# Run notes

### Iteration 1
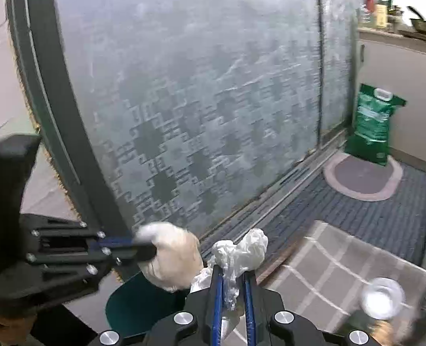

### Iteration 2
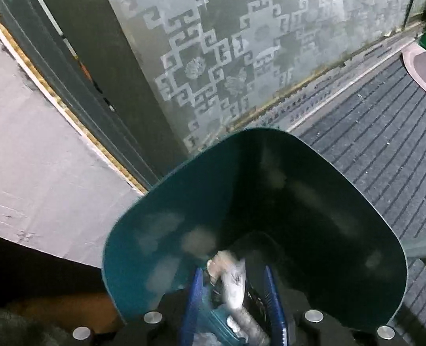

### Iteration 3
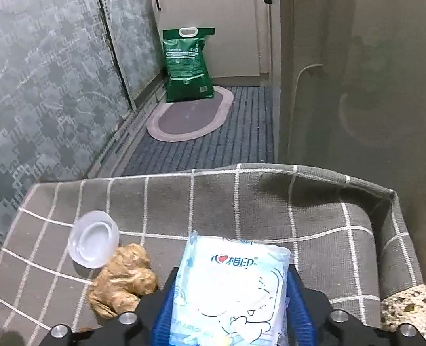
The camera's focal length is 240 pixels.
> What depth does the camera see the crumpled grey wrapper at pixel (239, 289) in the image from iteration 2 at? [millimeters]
The crumpled grey wrapper at pixel (239, 289) in the image from iteration 2 lies at roughly 395 mm from the camera.
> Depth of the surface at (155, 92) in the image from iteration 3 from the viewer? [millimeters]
From the lens, the surface at (155, 92) in the image from iteration 3 is about 1272 mm away.
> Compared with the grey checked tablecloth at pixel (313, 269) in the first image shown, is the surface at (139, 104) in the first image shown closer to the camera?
No
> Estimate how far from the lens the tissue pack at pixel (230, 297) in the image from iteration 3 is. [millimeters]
The tissue pack at pixel (230, 297) in the image from iteration 3 lies at roughly 91 mm from the camera.
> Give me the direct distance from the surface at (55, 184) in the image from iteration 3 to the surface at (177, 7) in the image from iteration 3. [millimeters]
The estimated distance from the surface at (177, 7) in the image from iteration 3 to the surface at (55, 184) in the image from iteration 3 is 1254 mm.
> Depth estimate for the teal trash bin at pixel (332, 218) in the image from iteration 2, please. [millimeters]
The camera is separated from the teal trash bin at pixel (332, 218) in the image from iteration 2 by 234 mm.
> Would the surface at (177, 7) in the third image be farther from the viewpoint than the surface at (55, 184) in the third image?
Yes
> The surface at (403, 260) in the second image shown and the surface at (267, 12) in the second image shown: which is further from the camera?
Of the surface at (403, 260) in the second image shown and the surface at (267, 12) in the second image shown, the one farther from the camera is the surface at (267, 12) in the second image shown.
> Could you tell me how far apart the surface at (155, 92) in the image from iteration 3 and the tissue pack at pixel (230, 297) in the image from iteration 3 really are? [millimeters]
A string stretched from the surface at (155, 92) in the image from iteration 3 to the tissue pack at pixel (230, 297) in the image from iteration 3 would measure 1323 mm.
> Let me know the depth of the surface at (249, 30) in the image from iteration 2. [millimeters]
The distance between the camera and the surface at (249, 30) in the image from iteration 2 comes out to 278 mm.
